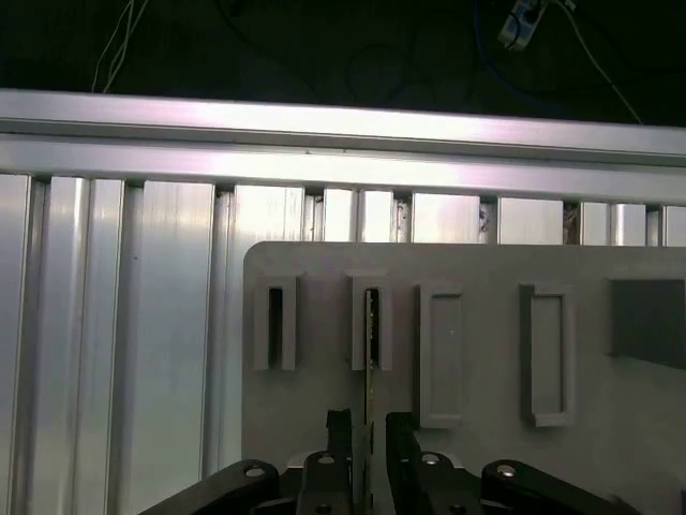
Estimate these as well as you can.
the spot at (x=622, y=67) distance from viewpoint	1.075 m
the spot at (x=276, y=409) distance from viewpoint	0.179 m
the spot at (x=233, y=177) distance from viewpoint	0.189 m
